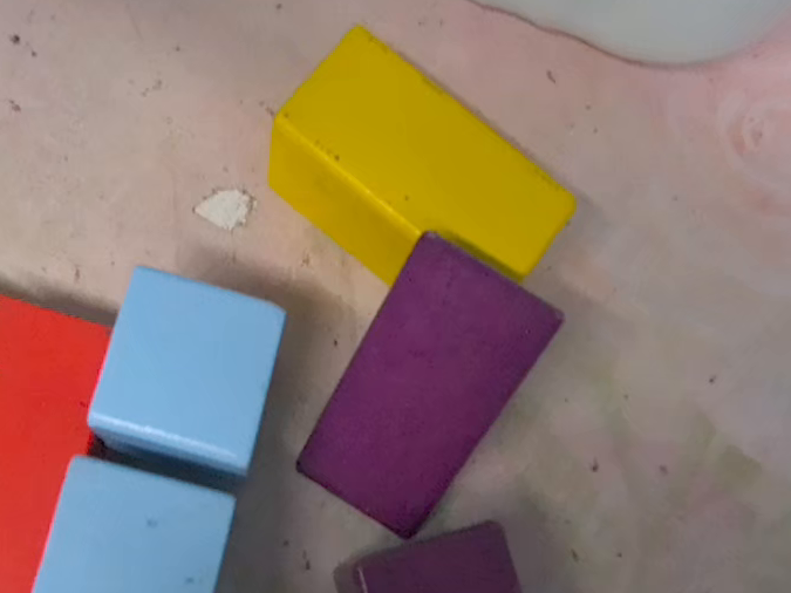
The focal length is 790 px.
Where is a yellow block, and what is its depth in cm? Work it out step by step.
Location: (387, 161)
Edges: (298, 91), (525, 274)
Size in pixels = sqrt((525 - 298)^2 + (274 - 91)^2) = 292 px
True size ≈ 5.7 cm
Depth = focal length * true size / size in pixels = 790 * 5.7 / 292 = 15.4 cm
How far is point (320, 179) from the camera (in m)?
0.16
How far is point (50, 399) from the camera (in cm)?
15.5
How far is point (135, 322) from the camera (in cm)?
14.4
